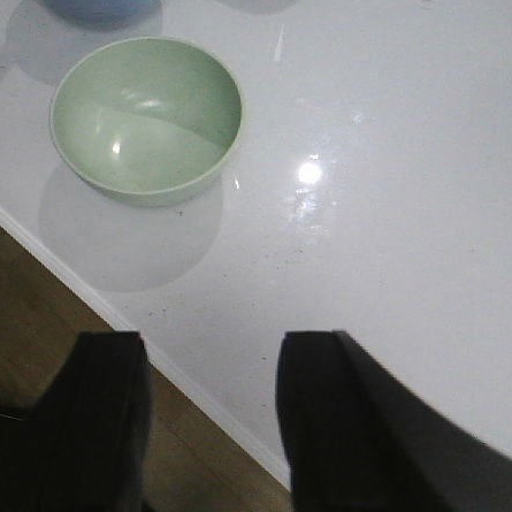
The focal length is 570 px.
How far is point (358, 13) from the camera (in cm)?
51.1
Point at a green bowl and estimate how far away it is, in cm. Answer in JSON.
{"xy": [146, 112], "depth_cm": 45.7}
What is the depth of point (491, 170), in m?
0.435
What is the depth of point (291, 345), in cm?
10.4
